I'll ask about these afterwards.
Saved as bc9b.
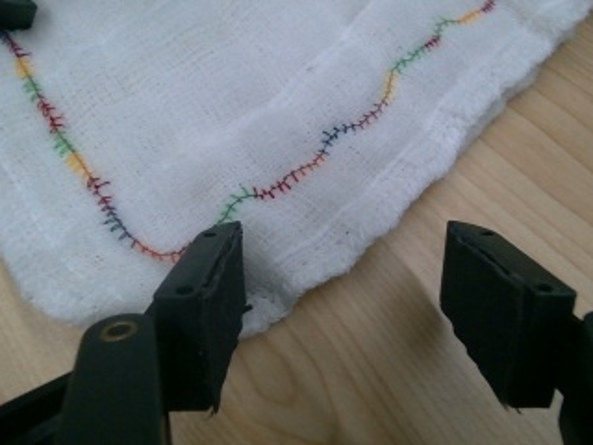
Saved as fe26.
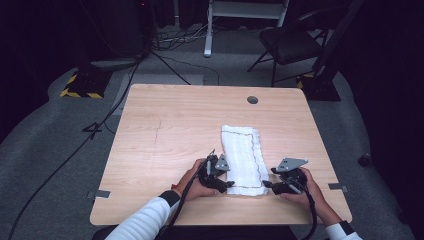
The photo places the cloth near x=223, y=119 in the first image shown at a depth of eleven centimetres.
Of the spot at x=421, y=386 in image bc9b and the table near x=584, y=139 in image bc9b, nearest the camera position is the spot at x=421, y=386 in image bc9b.
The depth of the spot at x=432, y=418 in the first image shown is ten centimetres.
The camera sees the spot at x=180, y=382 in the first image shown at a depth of seven centimetres.
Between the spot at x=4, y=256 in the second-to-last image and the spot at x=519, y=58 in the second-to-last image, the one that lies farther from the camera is the spot at x=519, y=58 in the second-to-last image.
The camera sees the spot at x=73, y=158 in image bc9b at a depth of ten centimetres.
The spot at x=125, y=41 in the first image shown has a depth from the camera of twelve centimetres.
